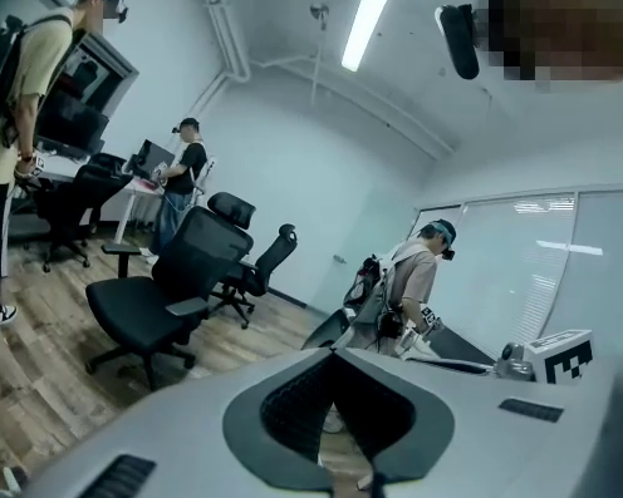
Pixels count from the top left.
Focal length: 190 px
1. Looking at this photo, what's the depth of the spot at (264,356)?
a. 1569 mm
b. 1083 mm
a
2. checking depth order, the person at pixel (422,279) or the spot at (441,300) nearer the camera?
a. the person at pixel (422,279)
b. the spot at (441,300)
a
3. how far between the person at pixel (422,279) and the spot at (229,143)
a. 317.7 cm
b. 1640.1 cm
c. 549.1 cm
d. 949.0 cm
a
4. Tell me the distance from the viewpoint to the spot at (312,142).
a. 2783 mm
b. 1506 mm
a
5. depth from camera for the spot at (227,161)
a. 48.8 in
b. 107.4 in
b
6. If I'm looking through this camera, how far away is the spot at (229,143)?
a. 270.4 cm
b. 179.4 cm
a
